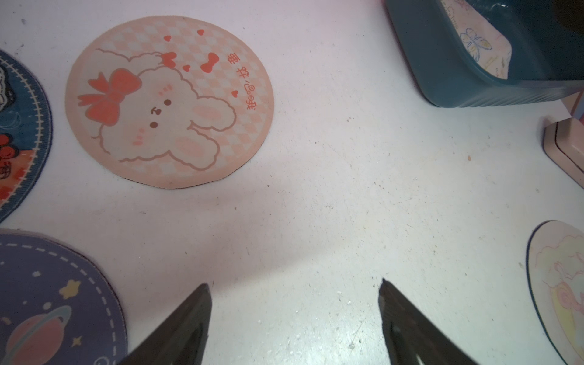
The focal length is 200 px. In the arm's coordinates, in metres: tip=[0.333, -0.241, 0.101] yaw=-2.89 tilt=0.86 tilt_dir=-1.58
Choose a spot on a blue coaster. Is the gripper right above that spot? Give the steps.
Blue coaster: at (61, 317)
Going straight down, the gripper lands at: (262, 278)
Error right in the picture ≈ -0.133 m
Error up in the picture ≈ -0.019 m
Picture right, in the arm's axes = (cos(yaw), sin(yaw)) = (cos(-2.89), sin(-2.89)) = (-0.969, -0.249)
Picture up, in the arm's axes = (-sin(yaw), cos(yaw)) = (0.249, -0.969)
Move = error right * picture right + error up * picture up = -0.133 * (-0.969, -0.249) + (-0.019) * (0.249, -0.969) = (0.124, 0.052) m
New position = tip + move = (0.333, -0.241) + (0.124, 0.052) = (0.457, -0.189) m
Distance to move = sqrt(0.124^2 + 0.052^2) = 0.134 m
Lined up (within 0.02 m)? 0.134 >= 0.02, so no
